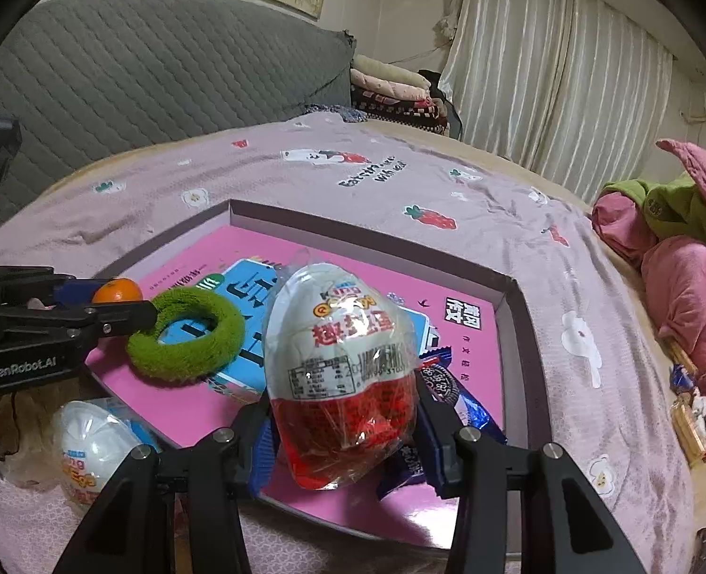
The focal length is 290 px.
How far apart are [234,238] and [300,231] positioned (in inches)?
2.65

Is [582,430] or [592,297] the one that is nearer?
[582,430]

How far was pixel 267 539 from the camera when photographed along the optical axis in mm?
84

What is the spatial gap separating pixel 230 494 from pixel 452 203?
490mm

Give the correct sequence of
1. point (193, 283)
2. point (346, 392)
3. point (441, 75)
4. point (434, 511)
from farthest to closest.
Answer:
point (441, 75) → point (193, 283) → point (434, 511) → point (346, 392)

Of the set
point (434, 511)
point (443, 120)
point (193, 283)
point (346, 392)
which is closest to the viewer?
point (346, 392)

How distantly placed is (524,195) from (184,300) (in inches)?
29.06

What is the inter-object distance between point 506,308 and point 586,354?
0.106 metres

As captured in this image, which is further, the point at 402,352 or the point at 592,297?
the point at 592,297

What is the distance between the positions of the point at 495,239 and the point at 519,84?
8.102 ft

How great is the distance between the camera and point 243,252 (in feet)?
0.839

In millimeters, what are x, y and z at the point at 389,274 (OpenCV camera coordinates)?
(32, -11, 257)

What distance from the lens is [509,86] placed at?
1.785 metres

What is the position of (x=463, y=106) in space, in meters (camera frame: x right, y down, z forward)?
(0.958, -1.586, 2.034)

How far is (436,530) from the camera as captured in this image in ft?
0.294

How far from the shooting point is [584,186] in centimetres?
190.4

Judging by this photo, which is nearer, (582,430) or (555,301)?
(582,430)

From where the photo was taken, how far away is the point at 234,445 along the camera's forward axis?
0.070 m

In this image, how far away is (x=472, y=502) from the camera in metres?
0.048

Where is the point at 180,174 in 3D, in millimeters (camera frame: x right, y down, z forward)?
(-283, -191, 393)

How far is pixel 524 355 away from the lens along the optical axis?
6.82 inches

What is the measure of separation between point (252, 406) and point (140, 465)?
0.044 meters

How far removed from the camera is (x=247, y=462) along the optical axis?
0.216 ft
